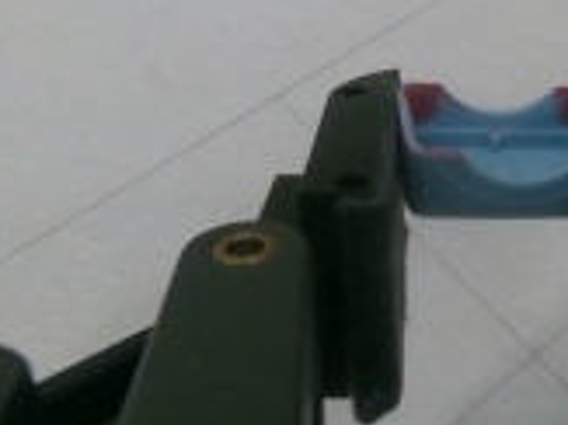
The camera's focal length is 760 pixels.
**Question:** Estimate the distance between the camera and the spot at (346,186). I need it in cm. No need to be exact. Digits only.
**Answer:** 8

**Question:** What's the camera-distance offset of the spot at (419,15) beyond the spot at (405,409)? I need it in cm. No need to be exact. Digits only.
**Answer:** 6

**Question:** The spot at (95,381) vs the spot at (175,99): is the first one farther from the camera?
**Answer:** No

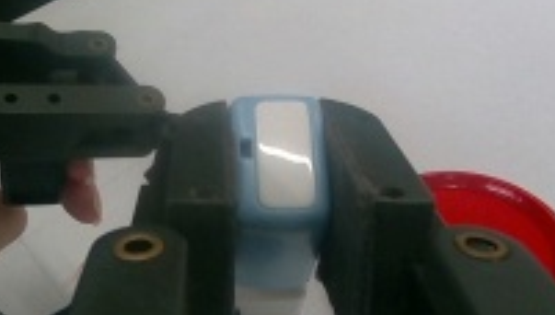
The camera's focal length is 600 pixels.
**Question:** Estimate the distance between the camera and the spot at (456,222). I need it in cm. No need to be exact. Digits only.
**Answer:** 23

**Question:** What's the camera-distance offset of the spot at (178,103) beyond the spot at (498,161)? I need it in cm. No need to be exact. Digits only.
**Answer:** 8

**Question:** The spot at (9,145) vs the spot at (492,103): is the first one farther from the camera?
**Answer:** No

